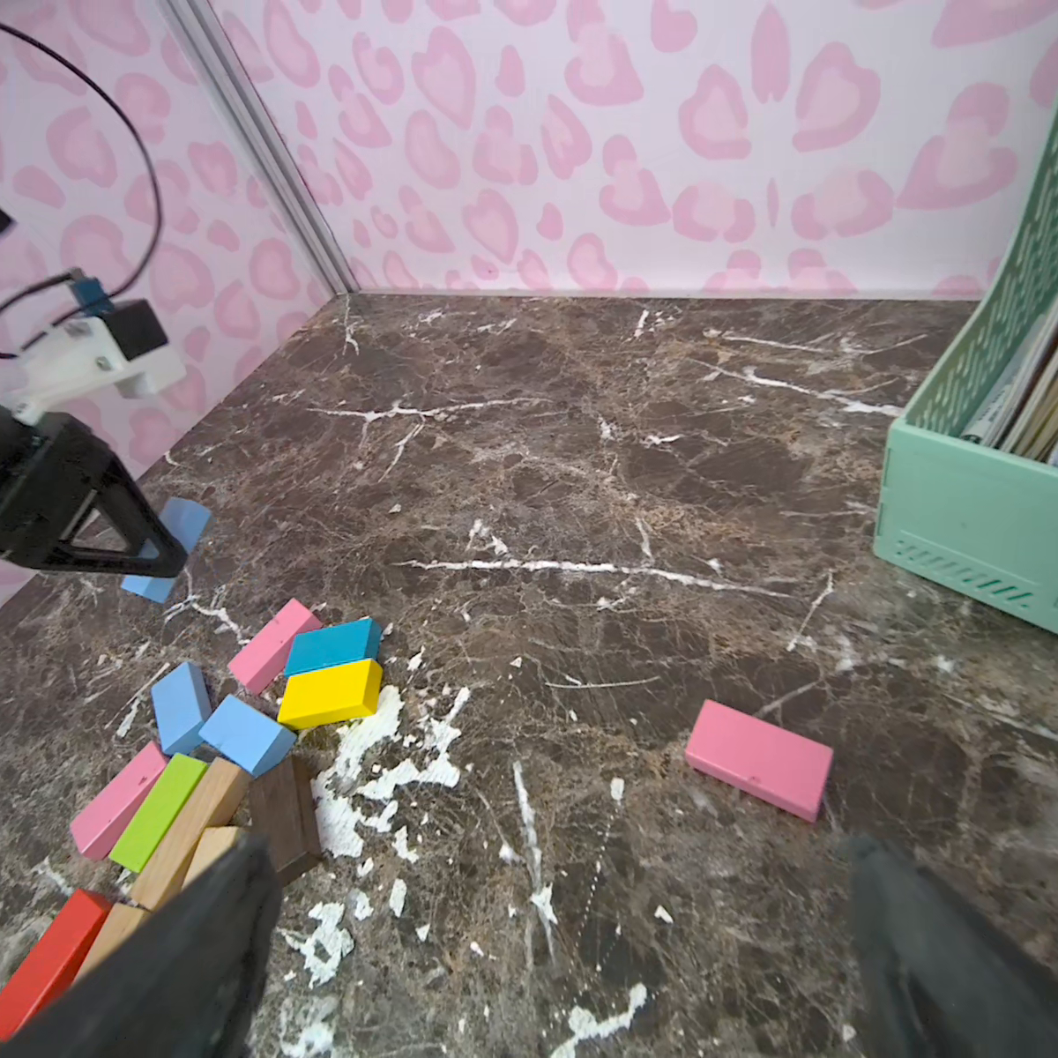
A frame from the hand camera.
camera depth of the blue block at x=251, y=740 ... 36.6 cm
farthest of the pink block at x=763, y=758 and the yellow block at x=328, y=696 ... the yellow block
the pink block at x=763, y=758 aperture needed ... 3.1 cm
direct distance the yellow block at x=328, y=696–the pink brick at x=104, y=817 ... 15.1 cm
